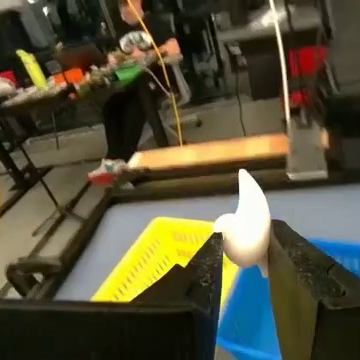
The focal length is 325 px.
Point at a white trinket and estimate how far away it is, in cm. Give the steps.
Location: (246, 214)
Opposite edges: (222, 215), (270, 221)
Size in pixels = sqrt((270 - 222)**2 + (221 - 215)**2) = 48 px
Physical size ~ 1.7 cm
Distance = focal length * physical size / size in pixels = 325 * 1.7 / 48 = 11.5 cm
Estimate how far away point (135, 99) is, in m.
2.132
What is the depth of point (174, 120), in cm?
242.3
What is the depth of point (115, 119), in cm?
223.9
